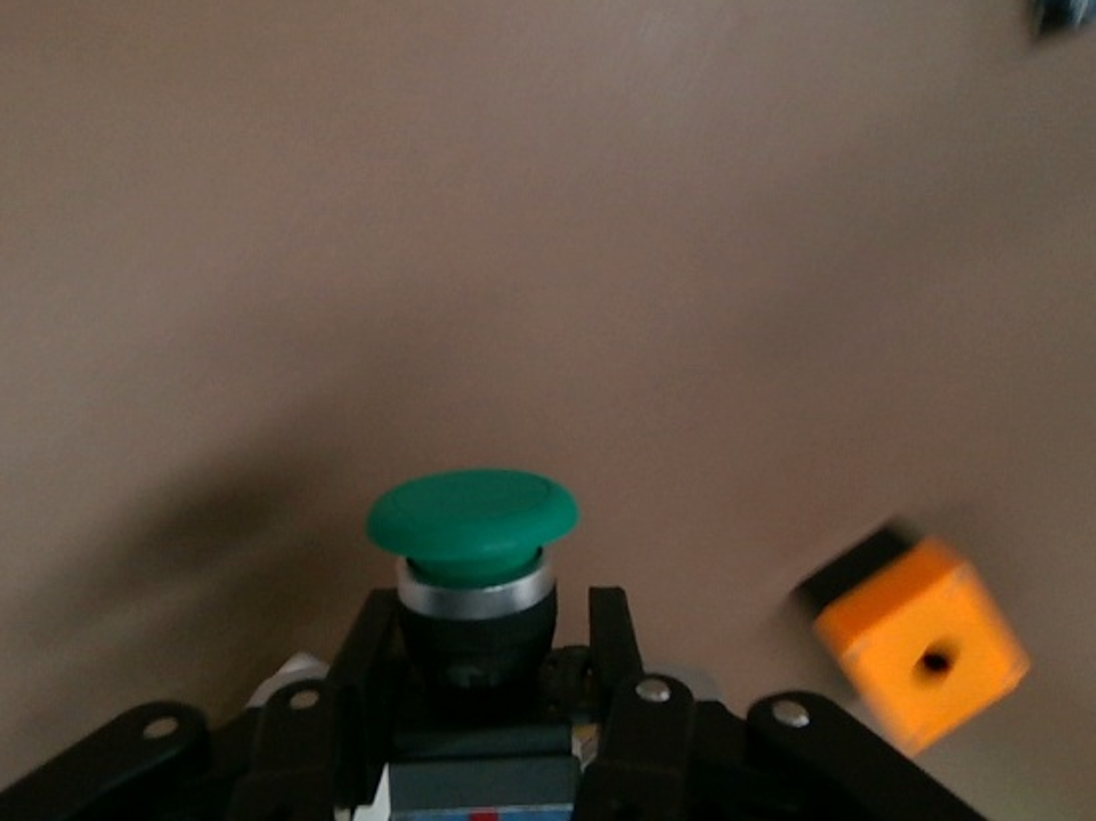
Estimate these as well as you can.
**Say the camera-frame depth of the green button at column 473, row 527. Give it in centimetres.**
About 13.0 cm.

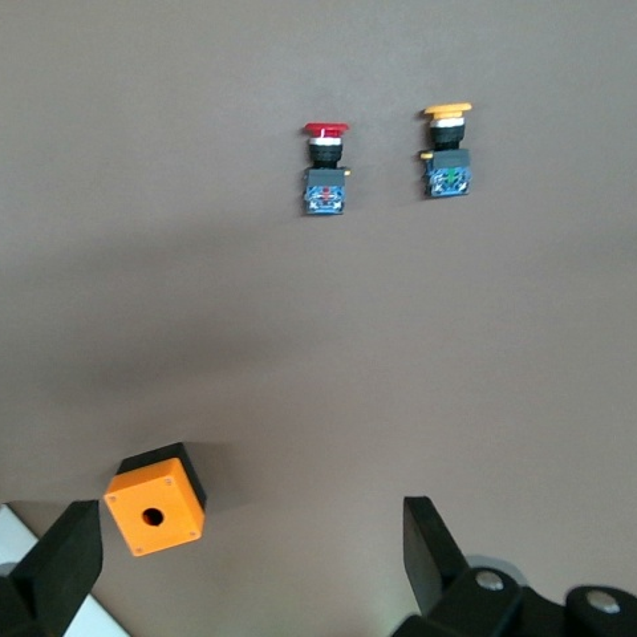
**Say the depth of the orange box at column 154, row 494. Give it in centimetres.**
About 49.2 cm.

